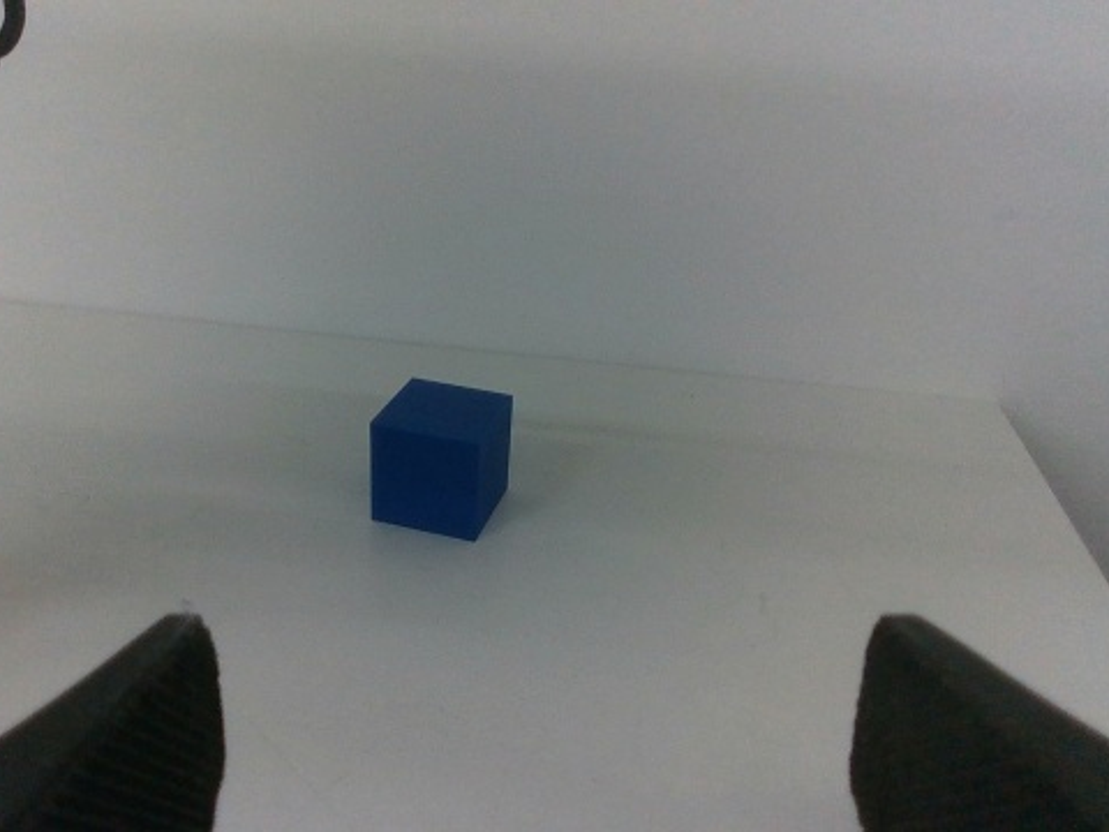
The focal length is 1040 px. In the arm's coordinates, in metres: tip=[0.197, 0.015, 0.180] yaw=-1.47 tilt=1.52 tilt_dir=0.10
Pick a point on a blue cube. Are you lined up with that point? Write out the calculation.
Blue cube: pixel (440, 458)
Going straight down, the gripper lands: below the picture
Error right in the picture ~ -0.020 m
Error up in the picture ~ 0.309 m
Picture right, in the arm's axes = (cos(yaw), sin(yaw)) = (cos(-1.47), sin(-1.47)) = (0.101, -0.995)
Picture up, in the arm's axes = (-sin(yaw), cos(yaw)) = (0.995, 0.101)
Move = error right * picture right + error up * picture up = -0.020 * (0.101, -0.995) + 0.309 * (0.995, 0.101) = (0.305, 0.051) m
New position = tip + move = (0.197, 0.015) + (0.305, 0.051) = (0.502, 0.066) m
Distance to move = sqrt(0.305**2 + 0.051**2) = 0.309 m
Lined up (within 0.02 m)? 0.309 >= 0.02, so no
